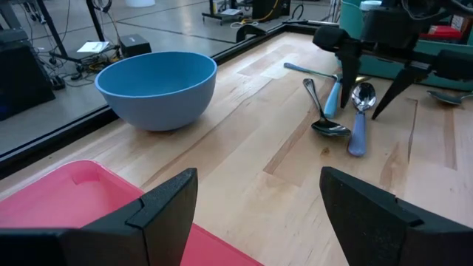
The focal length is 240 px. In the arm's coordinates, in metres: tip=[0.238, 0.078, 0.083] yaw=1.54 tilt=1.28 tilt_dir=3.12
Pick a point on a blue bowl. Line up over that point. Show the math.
Blue bowl: pixel (160, 88)
Spot straight below the gripper: below the picture
Error right in the picture ≈ -0.136 m
Error up in the picture ≈ 0.267 m
Picture right, in the arm's axes = (cos(yaw), sin(yaw)) = (cos(1.54), sin(1.54)) = (0.031, 1.000)
Picture up, in the arm's axes = (-sin(yaw), cos(yaw)) = (-1.000, 0.031)
Move = error right × picture right + error up × picture up = -0.136 × (0.031, 1.000) + 0.267 × (-1.000, 0.031) = (-0.271, -0.128) m
New position = tip + move = (0.238, 0.078) + (-0.271, -0.128) = (-0.033, -0.050) m
Length of the move = √((-0.271)² + (-0.128)²) = 0.300 m
Already lined up (within 0.02 m)? 0.300 ≥ 0.02, so no
